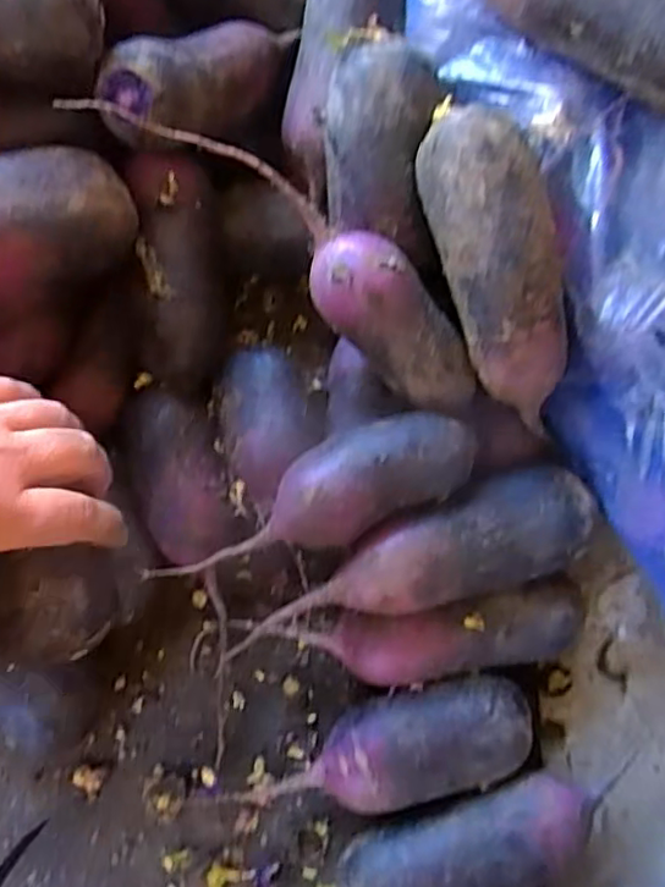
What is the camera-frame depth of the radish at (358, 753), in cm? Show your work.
Edges: (223, 798), (532, 718)
Physical size parallel to the image plane: about 18.5 cm
Apparent size = sqrt((532 - 223)^2 + (798 - 718)^2) = 319 px
Focal length: about 710 px
Depth = focal length * physical size / apparent size = 710 * 18.5 / 319 = 41.2 cm
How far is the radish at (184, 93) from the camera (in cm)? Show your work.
Edges: (95, 96), (284, 63)
Physical size parallel to the image plane: about 11.2 cm
Apparent size = sqrt((284 - 95)^2 + (96 - 63)^2) = 192 px
Depth = focal length * physical size / apparent size = 710 * 11.2 / 192 = 41.4 cm
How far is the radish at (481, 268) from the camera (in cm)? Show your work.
Edges: (437, 106), (542, 433)
Physical size parallel to the image plane: about 18.0 cm
Apparent size = sqrt((542 - 437)^2 + (433 - 106)^2) = 343 px
Depth = focal length * physical size / apparent size = 710 * 18.0 / 343 = 37.3 cm
